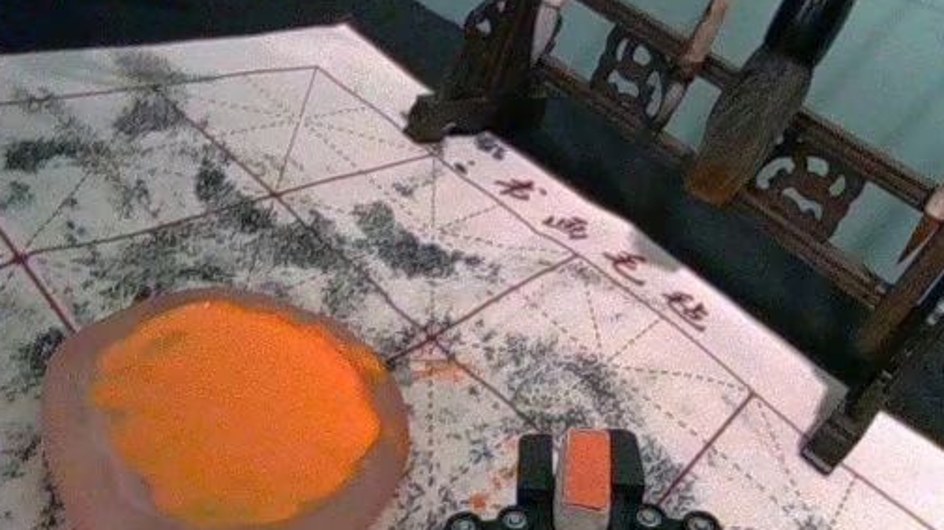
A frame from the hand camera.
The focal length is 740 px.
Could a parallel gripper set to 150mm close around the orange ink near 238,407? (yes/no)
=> yes
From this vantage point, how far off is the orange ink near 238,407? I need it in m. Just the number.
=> 0.207
